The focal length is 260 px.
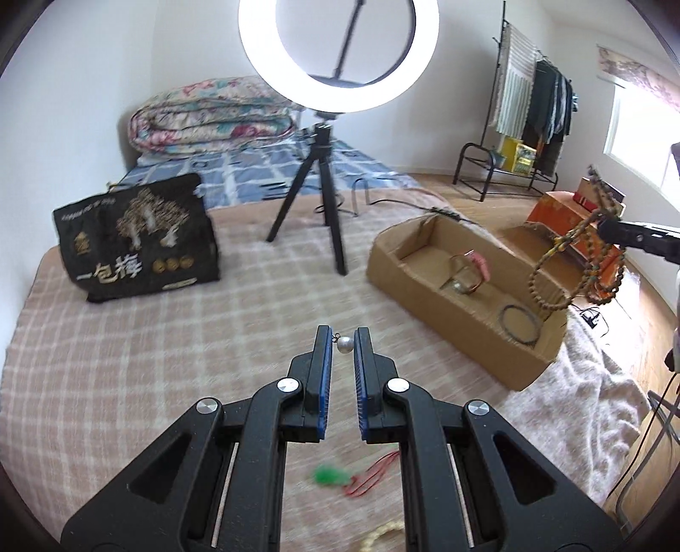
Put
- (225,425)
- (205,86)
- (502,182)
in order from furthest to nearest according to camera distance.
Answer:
1. (502,182)
2. (205,86)
3. (225,425)

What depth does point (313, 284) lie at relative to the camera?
13.34 inches

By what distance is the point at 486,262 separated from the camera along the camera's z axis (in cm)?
36.8

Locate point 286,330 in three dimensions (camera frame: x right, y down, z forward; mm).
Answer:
(-58, 67, 275)

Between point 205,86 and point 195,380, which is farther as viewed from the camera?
point 205,86

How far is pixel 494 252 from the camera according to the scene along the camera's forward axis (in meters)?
0.354

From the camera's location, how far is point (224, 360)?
0.765ft

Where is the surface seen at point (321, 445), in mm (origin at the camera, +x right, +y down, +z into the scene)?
(-15, 147, 181)

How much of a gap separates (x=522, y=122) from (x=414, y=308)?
2.260 meters

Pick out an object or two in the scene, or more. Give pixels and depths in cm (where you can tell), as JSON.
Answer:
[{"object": "black ring", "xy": [521, 321]}, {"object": "yellow bead bracelet", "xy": [383, 537]}, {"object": "pink watch", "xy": [476, 266], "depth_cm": 31.4}, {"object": "tripod", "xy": [323, 178], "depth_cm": 32.9}, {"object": "small silver pearl bead", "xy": [344, 345], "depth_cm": 11.8}, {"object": "red cord", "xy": [352, 485]}]

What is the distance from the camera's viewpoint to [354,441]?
18.6cm

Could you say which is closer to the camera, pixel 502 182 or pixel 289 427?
pixel 289 427

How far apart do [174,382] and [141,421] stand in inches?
2.23

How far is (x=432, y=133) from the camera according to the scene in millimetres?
1789

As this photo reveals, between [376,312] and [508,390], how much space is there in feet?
0.614

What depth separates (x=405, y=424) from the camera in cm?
6.4

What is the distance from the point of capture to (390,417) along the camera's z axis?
68mm

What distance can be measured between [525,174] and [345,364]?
2.487 metres
